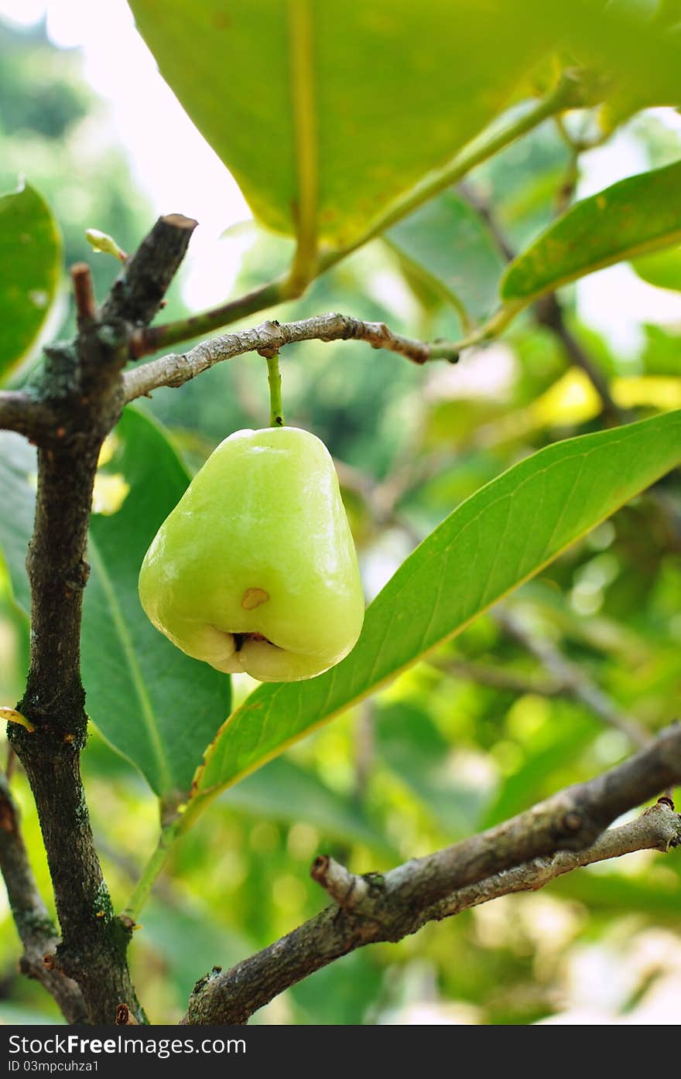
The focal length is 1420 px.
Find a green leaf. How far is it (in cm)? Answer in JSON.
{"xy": [124, 639], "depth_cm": 38.6}
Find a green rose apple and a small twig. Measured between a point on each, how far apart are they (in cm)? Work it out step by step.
Green rose apple: pixel (258, 561), depth ≈ 28.6 cm
Small twig: pixel (276, 340), depth ≈ 28.6 cm
Offset across the image ≈ 4.5 cm
Depth offset = 28.6 - 28.6 = 0.0 cm
Straight-line distance = √(offset across the image² + depth offset²) = √(4.5² + 0.0²) = 4.5 cm
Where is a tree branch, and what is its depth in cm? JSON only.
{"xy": [59, 609], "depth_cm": 26.2}
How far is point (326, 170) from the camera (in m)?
0.28
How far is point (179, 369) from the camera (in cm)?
26.2
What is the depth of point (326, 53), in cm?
25.9
